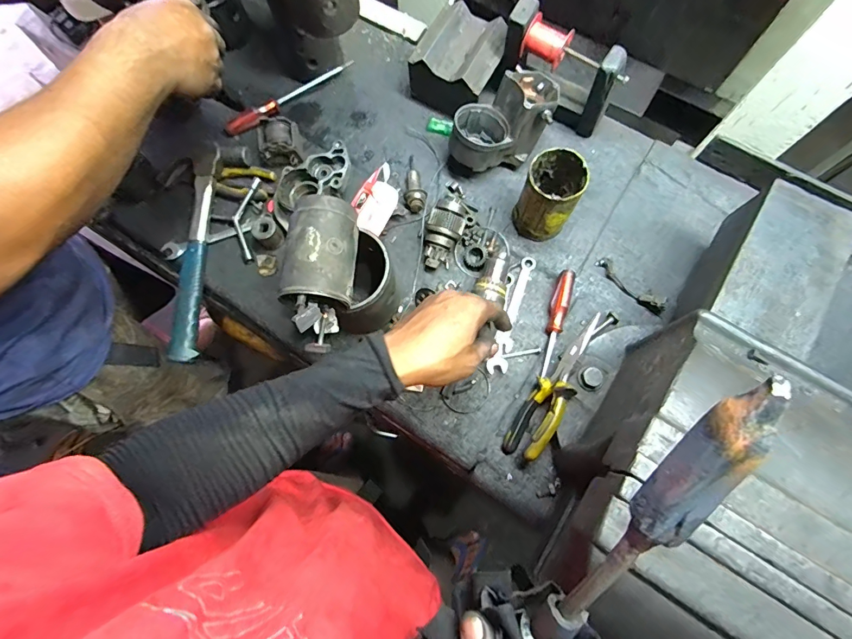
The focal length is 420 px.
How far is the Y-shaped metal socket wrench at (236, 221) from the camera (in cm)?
63.0
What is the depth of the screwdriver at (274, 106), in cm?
68.2
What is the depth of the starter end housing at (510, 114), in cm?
60.8
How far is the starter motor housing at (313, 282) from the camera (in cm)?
45.1
